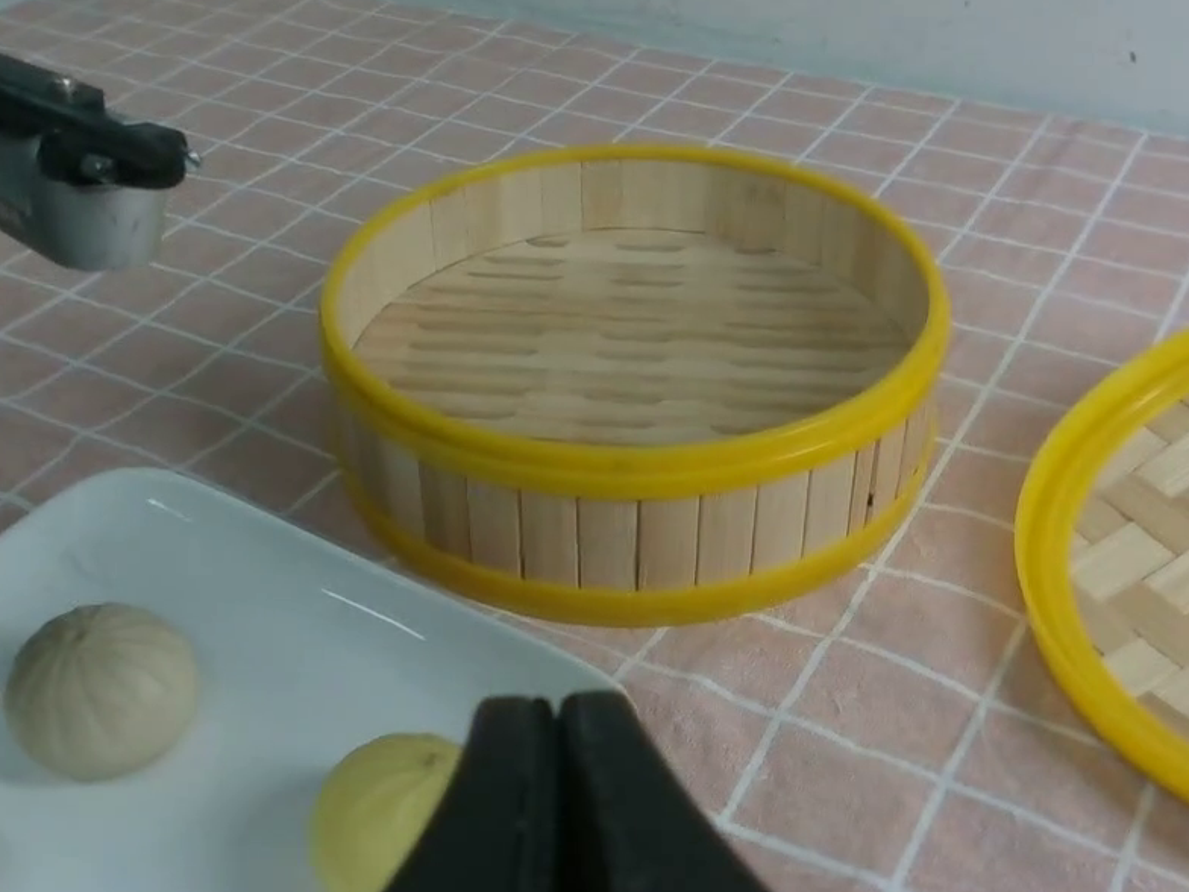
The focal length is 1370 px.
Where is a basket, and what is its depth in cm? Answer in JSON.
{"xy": [631, 320], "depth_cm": 56.2}
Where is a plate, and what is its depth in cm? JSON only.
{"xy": [140, 866], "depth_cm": 38.4}
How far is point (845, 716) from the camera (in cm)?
41.7
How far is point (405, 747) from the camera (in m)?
0.36
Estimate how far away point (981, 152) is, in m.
0.73
